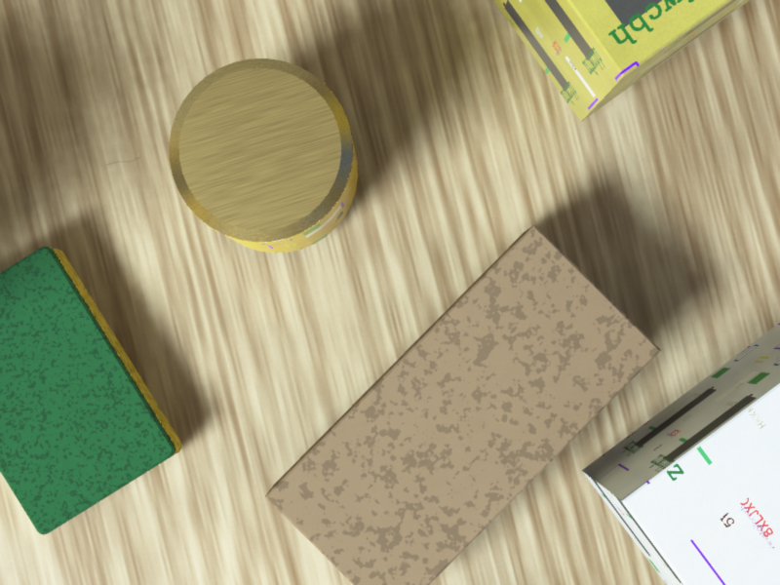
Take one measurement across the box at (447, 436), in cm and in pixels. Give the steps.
Real span ≈ 14.6 cm
Opposite edges: (327, 558), (596, 287)
Span in pixels = √((596 - 327)² + (558 - 287)²) = 382 px
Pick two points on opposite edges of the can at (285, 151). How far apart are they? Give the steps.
Real span ≈ 6.5 cm
Opposite edges: (173, 174), (351, 138)
Span in pixels = √((351 - 173)² + (174 - 138)²) = 182 px
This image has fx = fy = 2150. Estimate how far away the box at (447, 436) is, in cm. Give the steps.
Distance = focal length · real span / span in pixels = 2150 · 14.6 / 382 = 82.2 cm
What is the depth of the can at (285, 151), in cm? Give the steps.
Distance = focal length · real span / span in pixels = 2150 · 6.5 / 182 = 76.8 cm
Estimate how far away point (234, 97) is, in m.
0.769
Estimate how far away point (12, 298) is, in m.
0.856
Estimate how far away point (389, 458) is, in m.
0.823
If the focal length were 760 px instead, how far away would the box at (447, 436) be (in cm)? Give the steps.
Distance = focal length · real span / span in pixels = 760 · 14.6 / 382 = 29.0 cm
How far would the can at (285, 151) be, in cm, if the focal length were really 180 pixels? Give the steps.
Distance = focal length · real span / span in pixels = 180 · 6.5 / 182 = 6.4 cm
